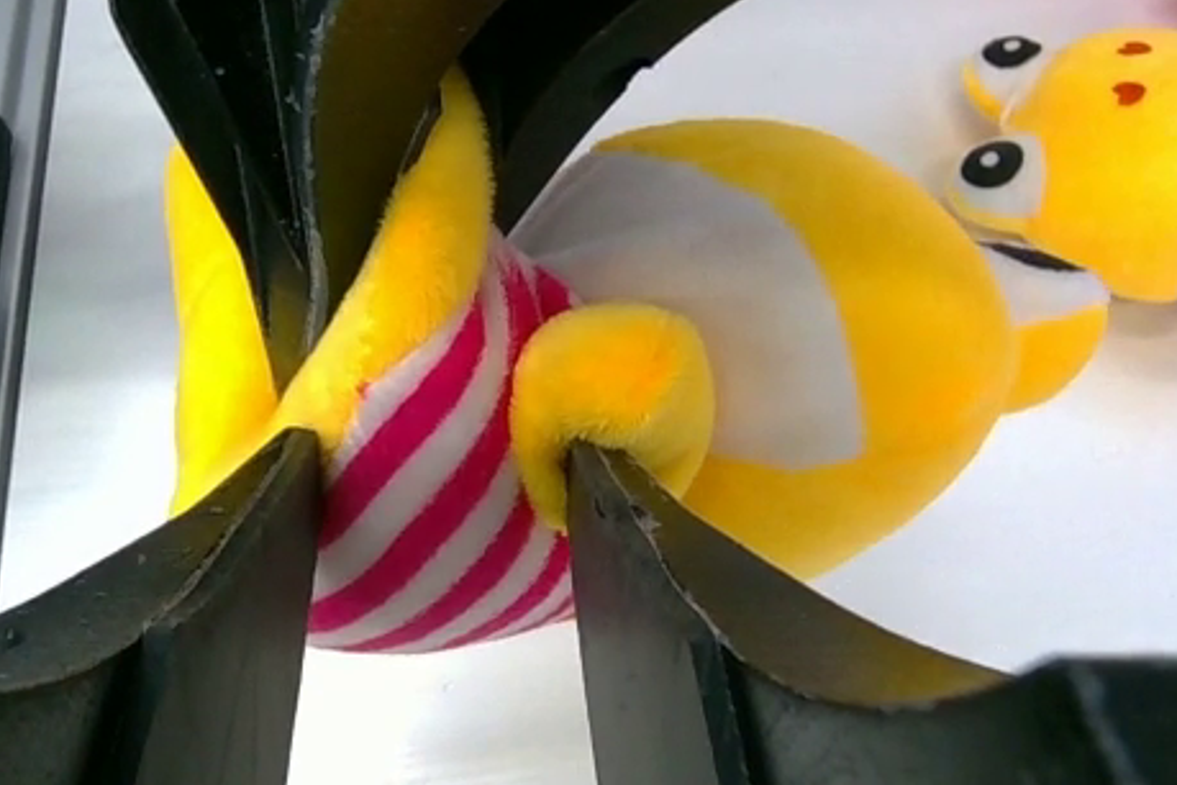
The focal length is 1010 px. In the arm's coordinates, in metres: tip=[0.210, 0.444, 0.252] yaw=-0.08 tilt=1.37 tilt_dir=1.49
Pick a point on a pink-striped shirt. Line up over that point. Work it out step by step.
Pink-striped shirt: at (442, 557)
Where the gripper would land: (439, 682)
Gap right in the image ≈ 0.000 m
Gap up in the image ≈ -0.017 m (as if seen from straight overhead; perspective puts the point's pixel above the landing spot)
Image right, in the arm's axes = (cos(yaw), sin(yaw)) = (cos(-0.08), sin(-0.08)) = (0.997, -0.080)
Image up, in the arm's axes = (-sin(yaw), cos(yaw)) = (0.080, 0.997)
Move = gap right · image right + gap up · image up = 0.000 · (0.997, -0.080) + (-0.017) · (0.080, 0.997) = (-0.001, -0.017) m
Goal = tip + move = (0.210, 0.444) + (-0.001, -0.017) = (0.209, 0.427) m
Length of the move = √((-0.001)² + (-0.017)²) = 0.017 m
Lined up already (within 0.02 m)? 0.017 < 0.02, so yes
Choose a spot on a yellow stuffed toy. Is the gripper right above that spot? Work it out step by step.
Yellow stuffed toy: at (1137, 157)
Where the gripper would land: (439, 682)
Gap right in the image ≈ 0.257 m
Gap up in the image ≈ 0.171 m
Image right, in the arm's axes = (cos(yaw), sin(yaw)) = (cos(-0.08), sin(-0.08)) = (0.997, -0.080)
Image up, in the arm's axes = (-sin(yaw), cos(yaw)) = (0.080, 0.997)
Move = gap right · image right + gap up · image up = 0.257 · (0.997, -0.080) + 0.171 · (0.080, 0.997) = (0.270, 0.150) m
Goal = tip + move = (0.210, 0.444) + (0.270, 0.150) = (0.480, 0.594) m
Length of the move = √(0.270² + 0.150²) = 0.309 m
Lined up (within 0.02 m)? 0.309 ≥ 0.02, so no
